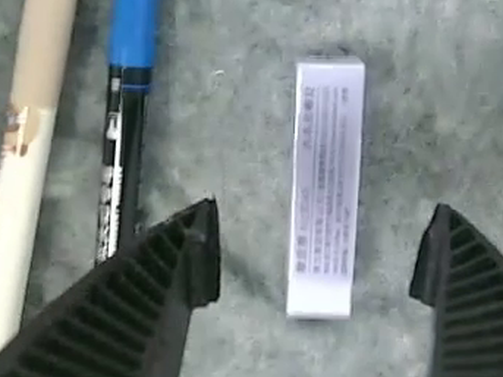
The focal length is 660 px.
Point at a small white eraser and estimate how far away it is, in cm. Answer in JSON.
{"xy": [324, 188], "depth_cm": 15.3}
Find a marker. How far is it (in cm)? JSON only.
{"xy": [126, 118], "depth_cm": 15.5}
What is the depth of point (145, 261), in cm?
11.4
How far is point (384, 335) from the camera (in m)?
0.171
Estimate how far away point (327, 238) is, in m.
0.155
